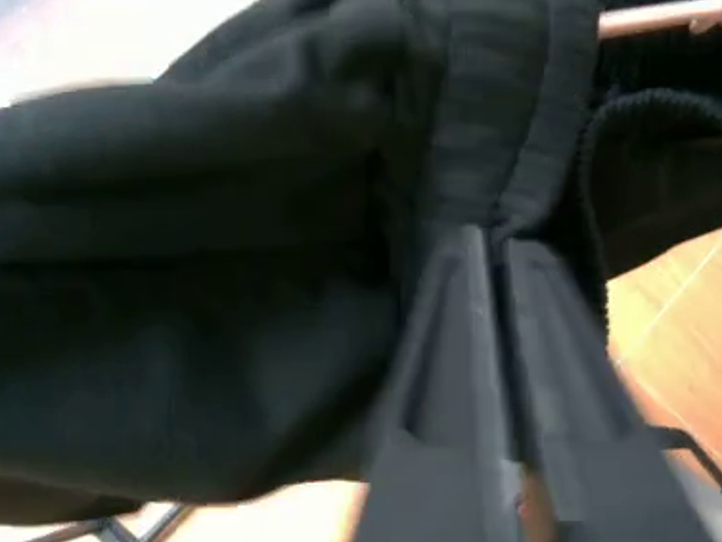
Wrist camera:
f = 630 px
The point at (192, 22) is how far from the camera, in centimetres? 127.1 cm
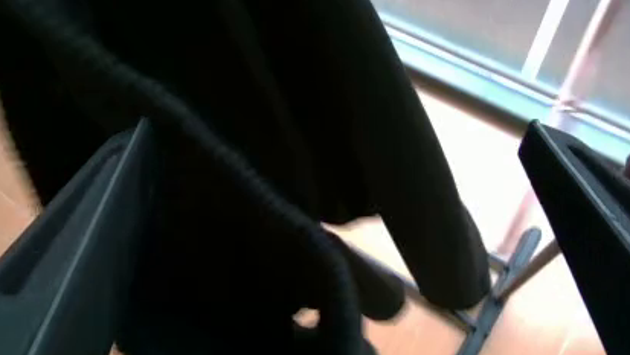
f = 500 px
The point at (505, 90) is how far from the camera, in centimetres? 129.9 cm
